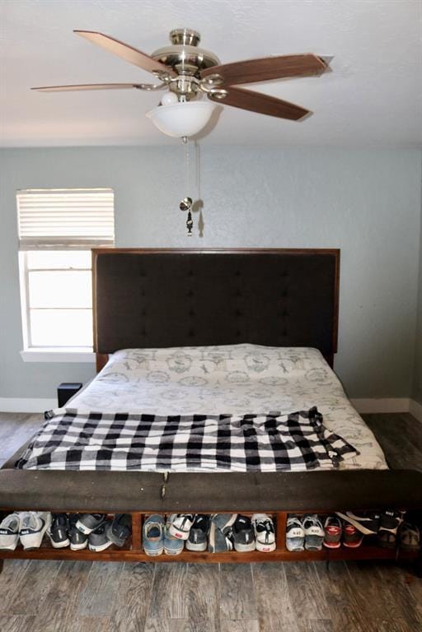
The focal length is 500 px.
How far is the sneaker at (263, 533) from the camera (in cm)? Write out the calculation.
Opposite edges: (261, 513), (267, 552)
Real size parallel to the image plane: about 16.8 cm
Size in pixels = sqrt((267 - 261)^2 + (552 - 513)^2) = 39 px
Distance from the camera = focal length * real size / size in pixels = 500 * 16.8 / 39 = 215.4 cm
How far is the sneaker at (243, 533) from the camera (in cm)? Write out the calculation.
Opposite edges: (242, 515), (244, 552)
Real size parallel to the image plane: about 15.8 cm
Size in pixels = sqrt((244 - 242)^2 + (552 - 515)^2) = 37 px
Distance from the camera = focal length * real size / size in pixels = 500 * 15.8 / 37 = 213.5 cm
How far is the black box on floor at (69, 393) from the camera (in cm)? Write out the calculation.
Opposite edges: (58, 406), (82, 383)
Real size parallel to the image plane: about 25.8 cm
Size in pixels = sqrt((82 - 58)^2 + (406 - 383)^2) = 33 px
Distance from the camera = focal length * real size / size in pixels = 500 * 25.8 / 33 = 390.9 cm
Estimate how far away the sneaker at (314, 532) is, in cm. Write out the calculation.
Opposite edges: (312, 514), (315, 551)
Real size parallel to the image plane: about 15.6 cm
Size in pixels = sqrt((315 - 312)^2 + (551 - 514)^2) = 37 px
Distance from the camera = focal length * real size / size in pixels = 500 * 15.6 / 37 = 210.8 cm
